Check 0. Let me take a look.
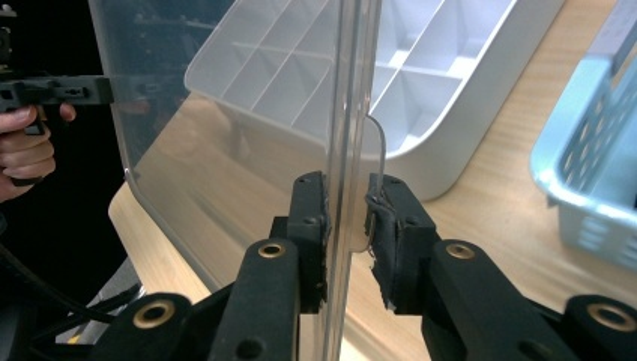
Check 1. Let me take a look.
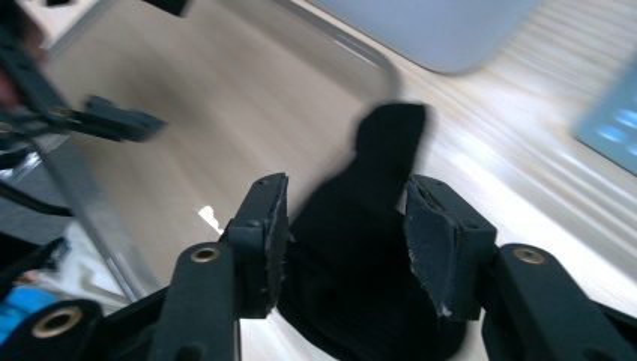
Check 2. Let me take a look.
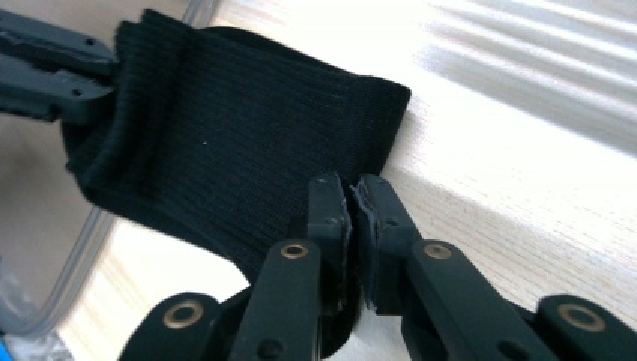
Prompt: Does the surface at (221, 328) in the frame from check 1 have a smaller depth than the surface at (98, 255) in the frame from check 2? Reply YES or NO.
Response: YES.

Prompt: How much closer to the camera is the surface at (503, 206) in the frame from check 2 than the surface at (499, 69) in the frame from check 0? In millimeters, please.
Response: 96 millimetres.

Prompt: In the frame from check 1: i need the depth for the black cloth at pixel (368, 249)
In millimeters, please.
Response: Approx. 186 millimetres.

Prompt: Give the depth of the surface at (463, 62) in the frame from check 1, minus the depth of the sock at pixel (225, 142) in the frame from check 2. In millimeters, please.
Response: 83 millimetres.

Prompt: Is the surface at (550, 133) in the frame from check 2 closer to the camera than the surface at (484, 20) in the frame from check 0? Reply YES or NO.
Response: YES.

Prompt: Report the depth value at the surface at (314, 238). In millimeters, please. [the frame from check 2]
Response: Approx. 73 millimetres.

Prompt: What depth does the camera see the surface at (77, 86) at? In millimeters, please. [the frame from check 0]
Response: Approx. 305 millimetres.

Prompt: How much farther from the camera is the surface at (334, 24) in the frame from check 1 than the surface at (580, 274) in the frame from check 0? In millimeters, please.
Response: 75 millimetres.

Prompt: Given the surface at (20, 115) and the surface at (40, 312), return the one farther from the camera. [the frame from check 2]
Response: The surface at (40, 312).

